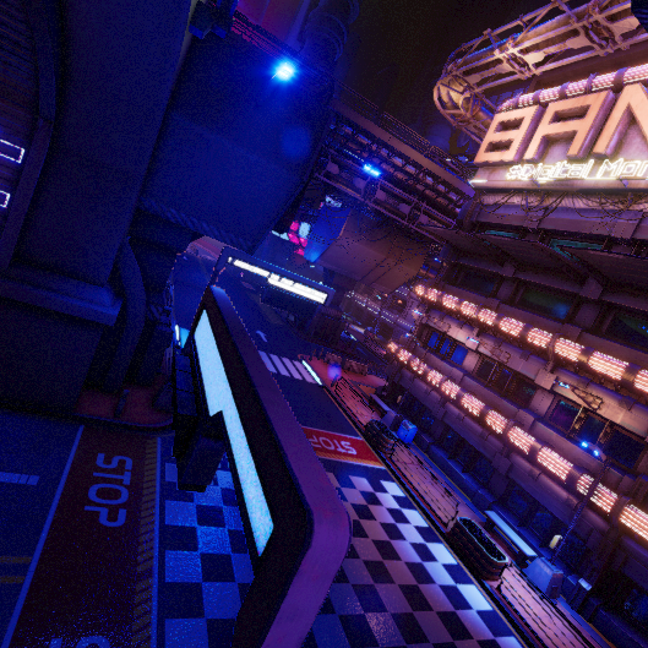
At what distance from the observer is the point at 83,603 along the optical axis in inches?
336

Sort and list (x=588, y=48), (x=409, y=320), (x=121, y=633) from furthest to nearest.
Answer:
(x=409, y=320) > (x=588, y=48) > (x=121, y=633)

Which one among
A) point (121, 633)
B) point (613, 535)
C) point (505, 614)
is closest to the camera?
point (121, 633)

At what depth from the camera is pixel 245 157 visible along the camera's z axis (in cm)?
1343

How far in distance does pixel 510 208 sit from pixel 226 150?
1847 centimetres

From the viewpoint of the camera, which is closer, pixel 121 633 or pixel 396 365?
pixel 121 633

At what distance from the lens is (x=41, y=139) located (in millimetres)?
11134

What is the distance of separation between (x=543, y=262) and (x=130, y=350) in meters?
19.8

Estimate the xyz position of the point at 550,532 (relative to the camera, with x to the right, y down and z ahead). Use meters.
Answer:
(9.88, 9.03, 17.56)

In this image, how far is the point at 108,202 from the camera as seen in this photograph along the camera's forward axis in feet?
41.1

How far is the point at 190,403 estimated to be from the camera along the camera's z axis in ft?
15.4

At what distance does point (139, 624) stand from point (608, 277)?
66.6 ft

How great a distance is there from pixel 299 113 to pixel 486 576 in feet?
59.4

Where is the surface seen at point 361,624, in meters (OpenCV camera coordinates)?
(1.03, 8.11, 11.03)

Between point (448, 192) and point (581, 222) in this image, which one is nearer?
point (581, 222)

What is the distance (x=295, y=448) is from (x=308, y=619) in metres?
0.87

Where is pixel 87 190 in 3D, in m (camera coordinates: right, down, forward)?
(-7.49, -4.26, 12.22)

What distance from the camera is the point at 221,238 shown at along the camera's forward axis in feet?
55.7

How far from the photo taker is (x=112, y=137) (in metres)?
11.7

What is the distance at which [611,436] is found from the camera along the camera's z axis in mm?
16713

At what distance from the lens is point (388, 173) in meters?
33.2

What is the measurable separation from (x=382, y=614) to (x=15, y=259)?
50.3 feet

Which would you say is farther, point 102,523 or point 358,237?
point 358,237
